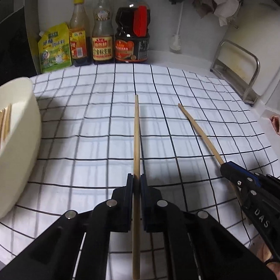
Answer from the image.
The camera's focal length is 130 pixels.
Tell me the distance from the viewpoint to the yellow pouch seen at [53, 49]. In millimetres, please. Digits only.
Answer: 298
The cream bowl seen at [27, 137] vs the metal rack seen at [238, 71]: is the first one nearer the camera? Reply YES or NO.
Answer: YES
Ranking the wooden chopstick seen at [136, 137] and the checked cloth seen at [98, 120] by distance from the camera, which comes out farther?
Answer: checked cloth
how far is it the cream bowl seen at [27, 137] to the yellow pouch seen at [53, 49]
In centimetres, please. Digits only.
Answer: 39.0
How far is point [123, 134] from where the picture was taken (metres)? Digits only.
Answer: 0.197
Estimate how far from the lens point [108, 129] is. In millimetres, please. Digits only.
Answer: 199
